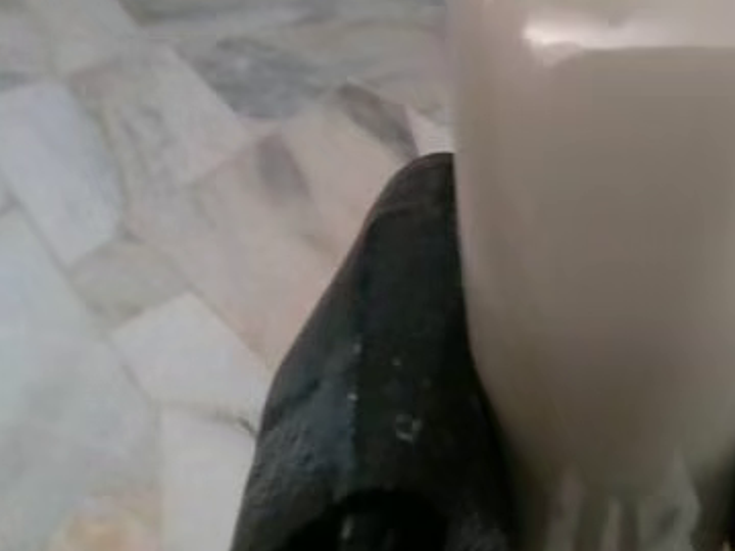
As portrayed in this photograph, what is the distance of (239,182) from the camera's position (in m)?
1.169

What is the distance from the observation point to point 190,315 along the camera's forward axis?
102.5 centimetres

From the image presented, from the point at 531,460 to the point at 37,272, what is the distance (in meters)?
1.080

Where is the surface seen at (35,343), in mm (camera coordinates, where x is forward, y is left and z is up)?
(1001, 368, -73)

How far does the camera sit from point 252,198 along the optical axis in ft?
3.770

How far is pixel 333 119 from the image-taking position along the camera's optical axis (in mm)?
1259

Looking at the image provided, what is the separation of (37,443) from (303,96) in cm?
62.2

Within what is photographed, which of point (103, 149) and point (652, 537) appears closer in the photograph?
point (652, 537)

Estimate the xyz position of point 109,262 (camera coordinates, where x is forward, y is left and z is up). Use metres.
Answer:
(1.076, 0.314, 0.019)

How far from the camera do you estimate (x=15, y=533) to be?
87.4cm

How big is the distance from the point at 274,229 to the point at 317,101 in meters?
0.271

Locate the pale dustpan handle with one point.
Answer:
(642, 82)

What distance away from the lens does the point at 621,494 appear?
2.39 inches

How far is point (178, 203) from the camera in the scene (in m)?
1.142

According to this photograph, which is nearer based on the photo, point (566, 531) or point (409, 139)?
point (566, 531)

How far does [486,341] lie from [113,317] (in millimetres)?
1009

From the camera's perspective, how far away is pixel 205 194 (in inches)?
45.30
